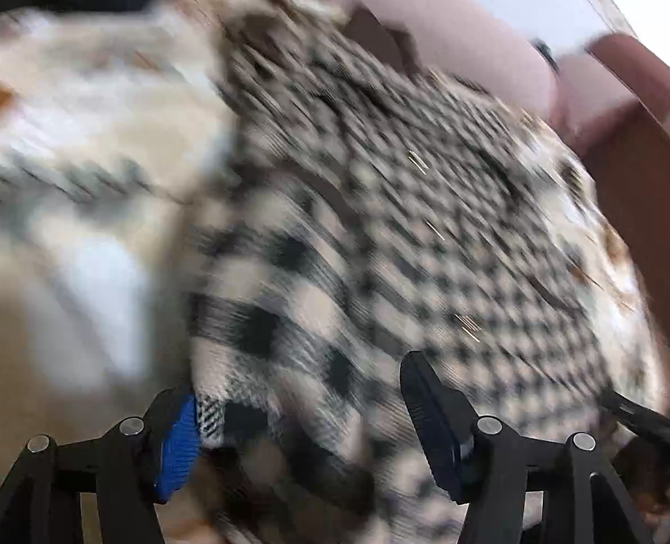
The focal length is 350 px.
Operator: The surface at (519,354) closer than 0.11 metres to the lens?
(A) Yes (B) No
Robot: B
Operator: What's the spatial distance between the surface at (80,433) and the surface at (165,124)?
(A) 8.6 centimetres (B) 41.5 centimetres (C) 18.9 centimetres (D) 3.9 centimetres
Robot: C
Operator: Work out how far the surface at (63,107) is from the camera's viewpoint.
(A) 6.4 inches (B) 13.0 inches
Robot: A
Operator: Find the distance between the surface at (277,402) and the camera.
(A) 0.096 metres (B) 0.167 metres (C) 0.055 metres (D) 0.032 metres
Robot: A
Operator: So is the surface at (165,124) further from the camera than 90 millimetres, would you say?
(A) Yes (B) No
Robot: A
